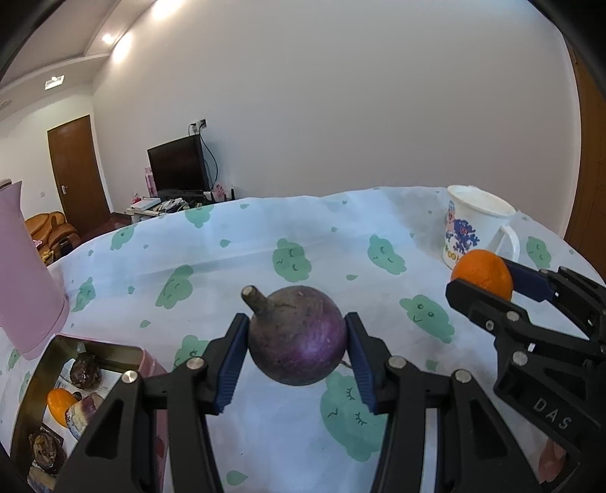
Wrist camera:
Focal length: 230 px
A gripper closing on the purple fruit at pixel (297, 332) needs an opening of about 45 millimeters.
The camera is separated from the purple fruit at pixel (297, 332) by 91 millimeters.
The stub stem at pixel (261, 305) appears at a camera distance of 95 millimeters.
